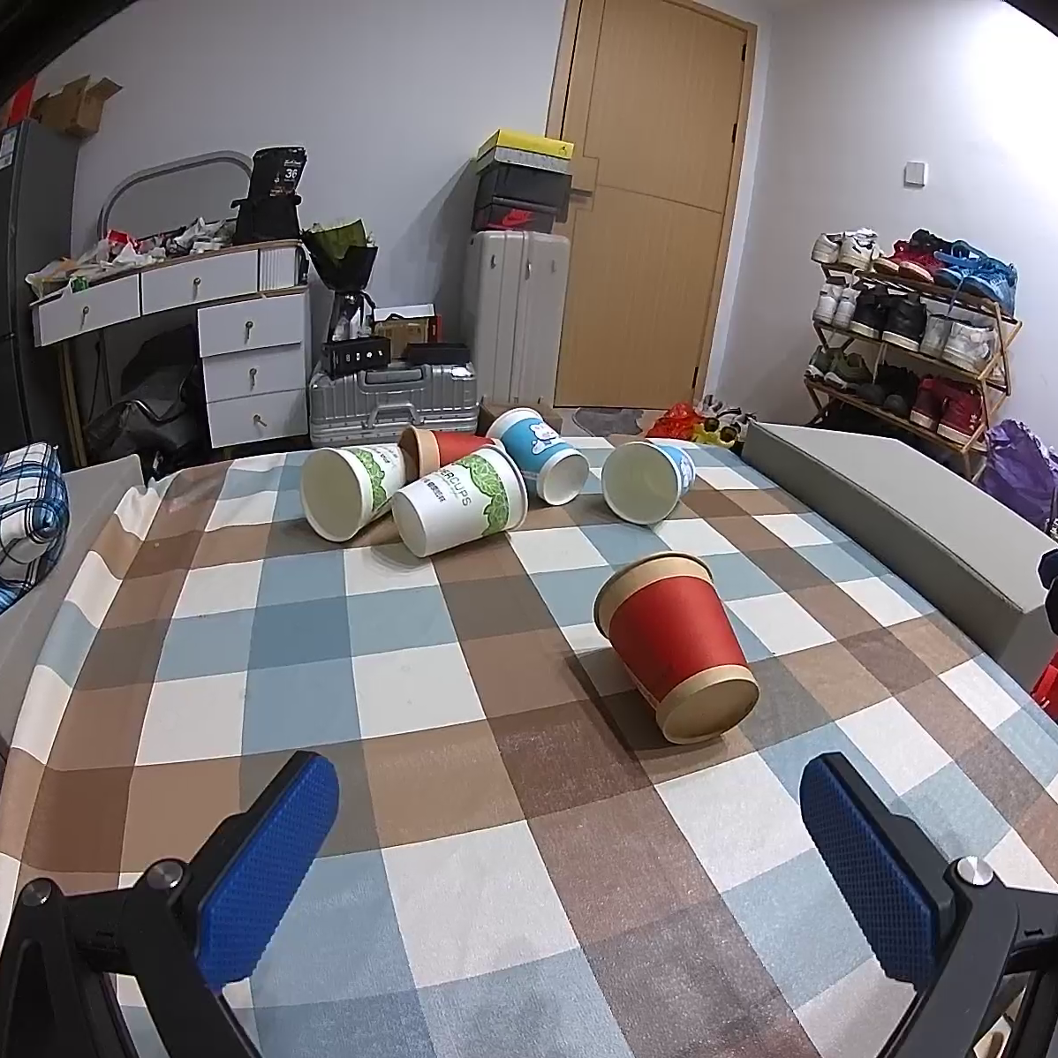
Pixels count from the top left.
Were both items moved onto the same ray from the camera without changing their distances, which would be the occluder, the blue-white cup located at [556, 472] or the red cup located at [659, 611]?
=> The red cup.
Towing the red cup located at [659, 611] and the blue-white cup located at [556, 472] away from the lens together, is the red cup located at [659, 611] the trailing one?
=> Yes.
